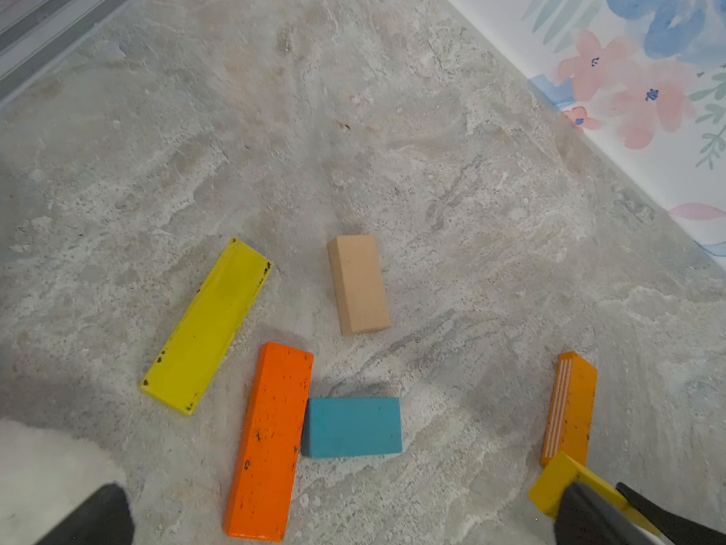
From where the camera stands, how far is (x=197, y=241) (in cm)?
25.8

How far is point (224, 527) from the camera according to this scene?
0.740 feet

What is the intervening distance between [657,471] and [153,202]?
0.439 meters

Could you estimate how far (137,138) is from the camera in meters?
0.255

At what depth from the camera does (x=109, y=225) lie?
237 mm

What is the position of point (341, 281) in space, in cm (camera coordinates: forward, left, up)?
(28.4, 1.4, -0.5)

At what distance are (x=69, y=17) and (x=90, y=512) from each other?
30.1 centimetres

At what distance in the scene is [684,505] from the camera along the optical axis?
15.71 inches

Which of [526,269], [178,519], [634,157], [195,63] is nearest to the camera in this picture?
[178,519]

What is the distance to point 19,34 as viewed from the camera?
27.2 cm

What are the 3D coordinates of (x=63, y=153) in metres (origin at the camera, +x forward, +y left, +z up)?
(0.234, 0.163, 0.061)

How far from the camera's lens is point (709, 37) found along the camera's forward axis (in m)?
0.404

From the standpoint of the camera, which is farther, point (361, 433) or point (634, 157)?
point (634, 157)

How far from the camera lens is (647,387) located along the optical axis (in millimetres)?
417

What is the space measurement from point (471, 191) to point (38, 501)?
330 millimetres

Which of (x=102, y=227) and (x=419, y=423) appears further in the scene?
(x=419, y=423)

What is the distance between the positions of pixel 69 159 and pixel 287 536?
0.223m

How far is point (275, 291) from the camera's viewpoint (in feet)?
0.897

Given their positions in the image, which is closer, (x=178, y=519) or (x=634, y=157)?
(x=178, y=519)

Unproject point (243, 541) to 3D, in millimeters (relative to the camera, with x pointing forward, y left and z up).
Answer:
(233, 61, -127)

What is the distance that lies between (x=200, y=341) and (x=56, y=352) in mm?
66

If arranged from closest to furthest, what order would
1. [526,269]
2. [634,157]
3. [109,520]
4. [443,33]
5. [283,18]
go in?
[109,520]
[283,18]
[526,269]
[443,33]
[634,157]

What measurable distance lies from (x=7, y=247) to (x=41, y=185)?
3.4cm
